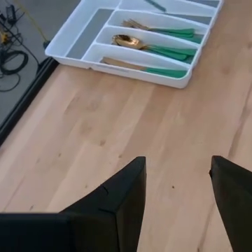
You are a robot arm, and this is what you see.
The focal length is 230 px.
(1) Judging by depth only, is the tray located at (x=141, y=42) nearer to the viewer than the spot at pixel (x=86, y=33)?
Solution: Yep
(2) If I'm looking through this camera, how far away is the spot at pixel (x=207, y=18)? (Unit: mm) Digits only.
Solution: 523
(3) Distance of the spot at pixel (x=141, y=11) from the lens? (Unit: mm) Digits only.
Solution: 558
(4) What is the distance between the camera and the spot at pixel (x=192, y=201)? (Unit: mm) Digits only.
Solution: 356
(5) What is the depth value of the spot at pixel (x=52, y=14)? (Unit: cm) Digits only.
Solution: 246
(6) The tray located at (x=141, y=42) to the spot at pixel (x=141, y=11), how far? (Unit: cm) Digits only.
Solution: 9
